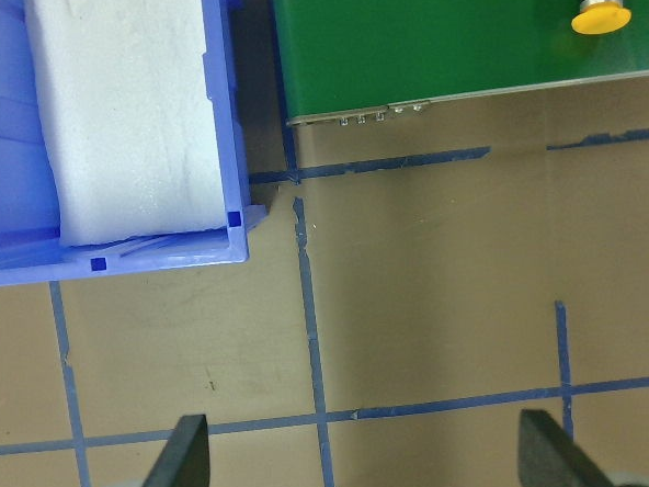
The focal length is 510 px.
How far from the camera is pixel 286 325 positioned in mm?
489

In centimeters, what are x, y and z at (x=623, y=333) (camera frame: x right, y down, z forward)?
(28.9, 8.7, 49.3)

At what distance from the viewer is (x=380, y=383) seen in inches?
19.49

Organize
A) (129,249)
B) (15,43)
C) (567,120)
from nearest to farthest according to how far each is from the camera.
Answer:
(129,249) < (15,43) < (567,120)

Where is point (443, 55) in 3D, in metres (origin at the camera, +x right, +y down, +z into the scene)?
(0.092, -0.146, 0.395)

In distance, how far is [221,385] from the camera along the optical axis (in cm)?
49.4

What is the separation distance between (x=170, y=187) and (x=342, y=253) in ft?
0.55

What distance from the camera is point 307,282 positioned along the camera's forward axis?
0.48 m

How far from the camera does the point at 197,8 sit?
1.404ft

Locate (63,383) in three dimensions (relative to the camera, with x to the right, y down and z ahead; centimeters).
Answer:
(-25.4, 13.6, 49.2)

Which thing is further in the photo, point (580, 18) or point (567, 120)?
point (567, 120)

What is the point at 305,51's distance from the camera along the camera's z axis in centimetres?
39.4

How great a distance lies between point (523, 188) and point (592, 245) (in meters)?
0.09

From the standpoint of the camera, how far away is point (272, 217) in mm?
478

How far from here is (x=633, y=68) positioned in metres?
0.40

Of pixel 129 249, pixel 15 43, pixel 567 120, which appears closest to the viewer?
pixel 129 249

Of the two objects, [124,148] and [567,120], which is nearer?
[124,148]

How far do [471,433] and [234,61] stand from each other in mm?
421

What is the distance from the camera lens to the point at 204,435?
0.14m

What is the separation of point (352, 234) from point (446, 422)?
0.21 metres

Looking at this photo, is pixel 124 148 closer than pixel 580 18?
No

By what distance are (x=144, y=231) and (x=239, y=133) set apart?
0.12m

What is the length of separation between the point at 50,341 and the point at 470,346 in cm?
40.5
